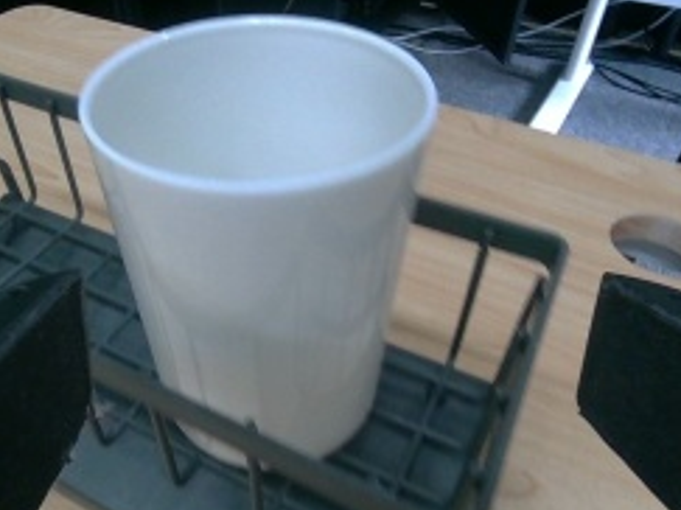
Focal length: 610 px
How far apart, point to point, are the spot at pixel column 631, row 340 and the cup at column 264, row 222 (m)? Round it. Answer: 0.06 m
Work out how far the cup at column 264, row 222 is from the camera's viewpoint. [m] Round it. Answer: 0.10 m
Depth reading at the spot at pixel column 276, row 290 (m)? Round it. Answer: 0.12 m
